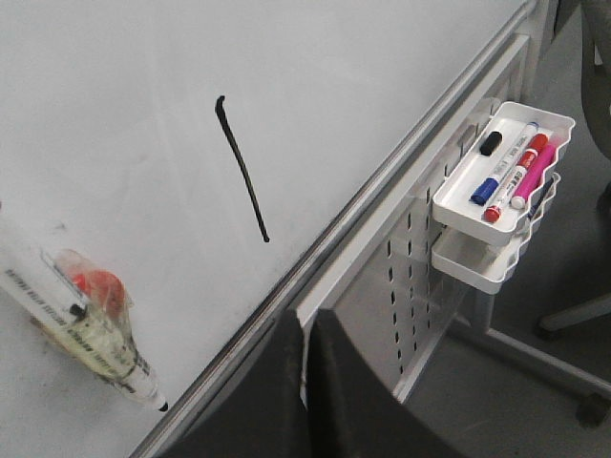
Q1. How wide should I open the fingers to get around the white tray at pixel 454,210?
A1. 9 centimeters

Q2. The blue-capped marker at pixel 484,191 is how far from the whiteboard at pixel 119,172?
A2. 42 centimeters

